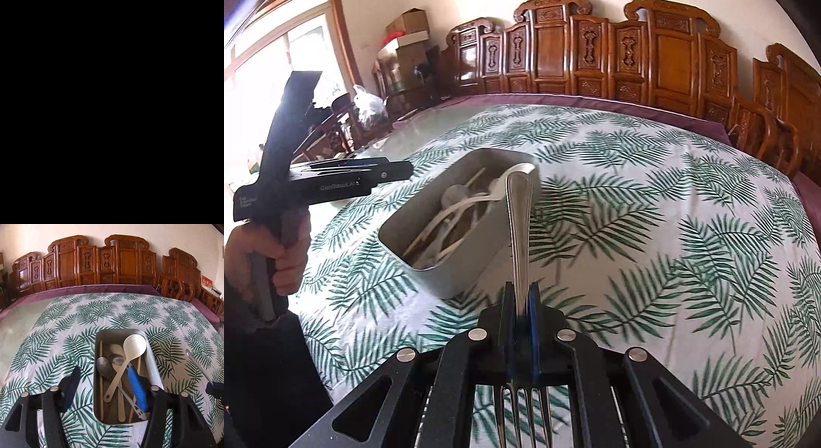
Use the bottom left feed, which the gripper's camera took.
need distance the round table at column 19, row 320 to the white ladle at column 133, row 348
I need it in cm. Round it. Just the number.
57
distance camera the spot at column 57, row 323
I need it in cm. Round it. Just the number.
37
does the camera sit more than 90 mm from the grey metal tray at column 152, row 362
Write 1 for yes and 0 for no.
1
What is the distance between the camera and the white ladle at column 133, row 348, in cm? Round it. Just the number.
25
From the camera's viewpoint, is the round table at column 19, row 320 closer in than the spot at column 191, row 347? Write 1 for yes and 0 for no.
0
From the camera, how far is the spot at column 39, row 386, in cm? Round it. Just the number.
19
